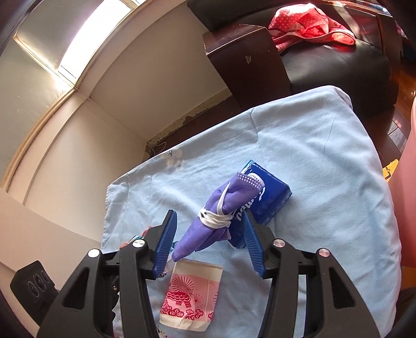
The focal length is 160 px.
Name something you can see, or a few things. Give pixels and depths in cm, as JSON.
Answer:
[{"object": "purple cloth", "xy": [236, 195], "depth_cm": 12.0}]

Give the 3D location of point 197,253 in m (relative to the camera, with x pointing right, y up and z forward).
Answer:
(-0.013, -0.096, 0.173)

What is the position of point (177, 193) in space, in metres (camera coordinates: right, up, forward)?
(-0.046, -0.033, 0.236)

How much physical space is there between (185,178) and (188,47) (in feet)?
3.245

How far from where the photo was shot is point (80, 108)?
85.1 cm

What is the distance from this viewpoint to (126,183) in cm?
34.2

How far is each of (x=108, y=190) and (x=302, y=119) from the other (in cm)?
45.1

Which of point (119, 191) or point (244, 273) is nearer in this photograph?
point (244, 273)

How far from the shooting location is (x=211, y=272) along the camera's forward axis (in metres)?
0.136

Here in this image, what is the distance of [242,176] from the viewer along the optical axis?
0.389 feet

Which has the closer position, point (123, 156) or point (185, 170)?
point (185, 170)

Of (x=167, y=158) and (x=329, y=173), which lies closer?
(x=329, y=173)

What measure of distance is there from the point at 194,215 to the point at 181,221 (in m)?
0.024

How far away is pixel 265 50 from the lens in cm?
31.2

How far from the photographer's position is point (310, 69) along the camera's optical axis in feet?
1.185

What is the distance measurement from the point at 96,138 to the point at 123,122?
317 millimetres

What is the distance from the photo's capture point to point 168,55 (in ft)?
2.715

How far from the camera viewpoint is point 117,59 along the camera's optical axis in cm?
75.8
